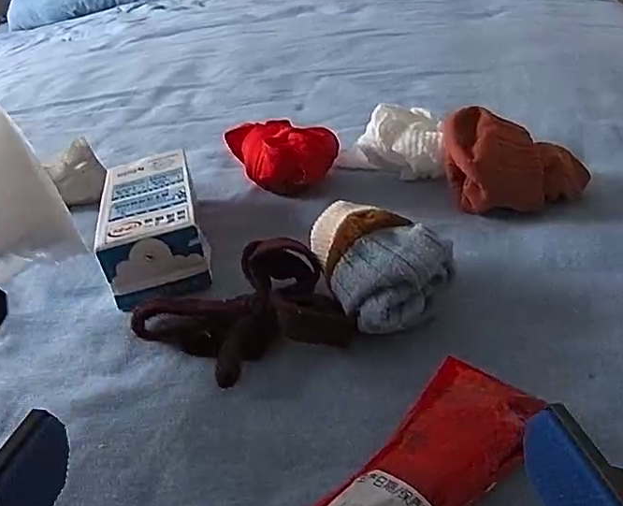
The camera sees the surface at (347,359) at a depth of 23.1 cm.
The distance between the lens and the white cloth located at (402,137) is 33.7 cm.
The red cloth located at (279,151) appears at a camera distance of 31.8 cm.
